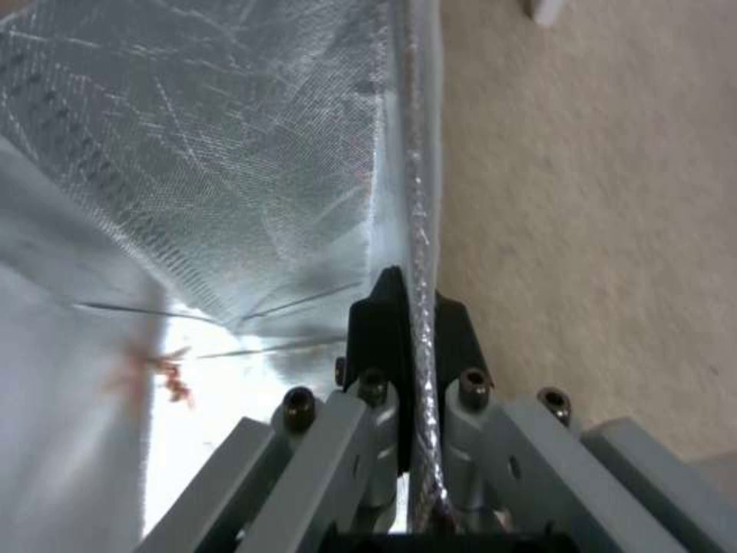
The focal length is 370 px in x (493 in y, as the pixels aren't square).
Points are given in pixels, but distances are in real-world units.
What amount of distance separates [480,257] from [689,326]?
22.7 centimetres

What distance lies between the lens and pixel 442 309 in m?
0.12

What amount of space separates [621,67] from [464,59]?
23.0cm

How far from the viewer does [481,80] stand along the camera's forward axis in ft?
1.61

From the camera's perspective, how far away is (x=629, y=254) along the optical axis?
413 millimetres

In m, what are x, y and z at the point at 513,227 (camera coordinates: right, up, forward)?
(0.160, 0.043, 0.411)

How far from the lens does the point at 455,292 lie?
37.6cm

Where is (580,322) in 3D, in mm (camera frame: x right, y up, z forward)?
(216, -34, 378)

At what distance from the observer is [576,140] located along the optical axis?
0.47 metres

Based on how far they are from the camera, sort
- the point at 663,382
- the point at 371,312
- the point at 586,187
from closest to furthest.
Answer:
the point at 371,312 → the point at 663,382 → the point at 586,187

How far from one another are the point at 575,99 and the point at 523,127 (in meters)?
0.09

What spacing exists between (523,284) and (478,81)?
0.744 ft

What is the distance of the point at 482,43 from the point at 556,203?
21.4 centimetres

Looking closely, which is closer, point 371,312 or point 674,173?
point 371,312

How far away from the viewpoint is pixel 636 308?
1.280 ft

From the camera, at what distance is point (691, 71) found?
20.93 inches

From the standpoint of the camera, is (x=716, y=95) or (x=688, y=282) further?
(x=716, y=95)

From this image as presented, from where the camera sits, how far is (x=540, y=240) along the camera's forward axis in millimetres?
409

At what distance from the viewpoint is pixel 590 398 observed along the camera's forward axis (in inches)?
13.85

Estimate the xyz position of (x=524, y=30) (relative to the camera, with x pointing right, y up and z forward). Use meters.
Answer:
(0.226, 0.273, 0.537)

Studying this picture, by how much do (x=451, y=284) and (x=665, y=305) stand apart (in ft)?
0.77

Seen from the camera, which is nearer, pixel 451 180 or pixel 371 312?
pixel 371 312

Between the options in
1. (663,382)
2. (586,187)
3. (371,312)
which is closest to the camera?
(371,312)
